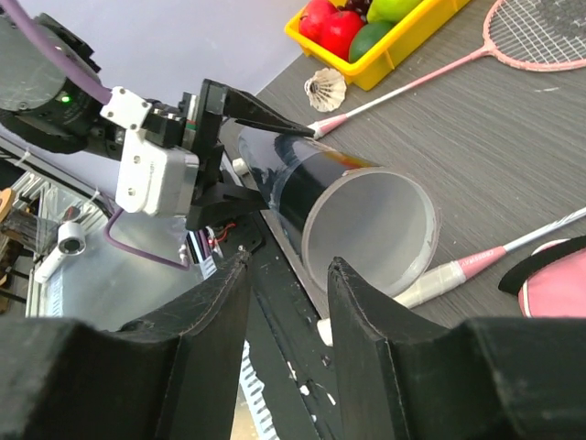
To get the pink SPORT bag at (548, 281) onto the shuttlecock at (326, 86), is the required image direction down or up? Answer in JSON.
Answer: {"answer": "up"}
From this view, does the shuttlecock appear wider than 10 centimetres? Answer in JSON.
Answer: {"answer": false}
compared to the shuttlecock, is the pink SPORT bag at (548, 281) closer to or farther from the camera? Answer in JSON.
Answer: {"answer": "closer"}
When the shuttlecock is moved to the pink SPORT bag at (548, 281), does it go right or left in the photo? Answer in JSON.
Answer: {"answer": "right"}
